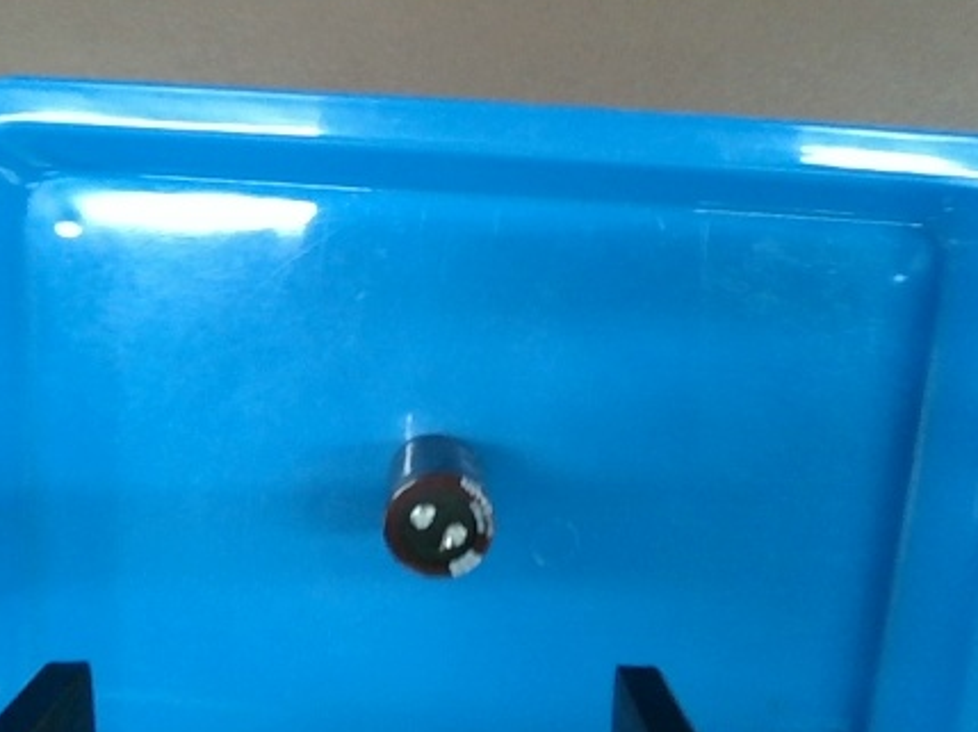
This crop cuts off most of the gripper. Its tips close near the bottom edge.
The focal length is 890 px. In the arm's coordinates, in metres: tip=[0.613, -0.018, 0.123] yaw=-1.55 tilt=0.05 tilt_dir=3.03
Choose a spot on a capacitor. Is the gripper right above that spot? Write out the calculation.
Capacitor: pixel (443, 505)
Where the gripper would land: (379, 519)
Error right in the picture ~ 0.019 m
Error up in the picture ~ 0.020 m
Picture right, in the arm's axes = (cos(yaw), sin(yaw)) = (cos(-1.55), sin(-1.55)) = (0.021, -1.000)
Picture up, in the arm's axes = (-sin(yaw), cos(yaw)) = (1.000, 0.021)
Move = error right * picture right + error up * picture up = 0.019 * (0.021, -1.000) + 0.020 * (1.000, 0.021) = (0.020, -0.019) m
Target = tip + move = (0.613, -0.018) + (0.020, -0.019) = (0.633, -0.037) m
Distance to move = sqrt(0.020**2 + (-0.019)**2) = 0.028 m
Lined up (within 0.02 m)? 0.028 >= 0.02, so no
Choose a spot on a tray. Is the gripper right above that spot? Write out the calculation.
Tray: pixel (470, 110)
Where the gripper would land: (379, 519)
Error right in the picture ~ 0.029 m
Error up in the picture ~ 0.123 m
Picture right, in the arm's axes = (cos(yaw), sin(yaw)) = (cos(-1.55), sin(-1.55)) = (0.021, -1.000)
Picture up, in the arm's axes = (-sin(yaw), cos(yaw)) = (1.000, 0.021)
Move = error right * picture right + error up * picture up = 0.029 * (0.021, -1.000) + 0.123 * (1.000, 0.021) = (0.124, -0.026) m
Target = tip + move = (0.613, -0.018) + (0.124, -0.026) = (0.737, -0.044) m
Distance to move = sqrt(0.124**2 + (-0.026)**2) = 0.127 m
Lined up (within 0.02 m)? 0.127 >= 0.02, so no
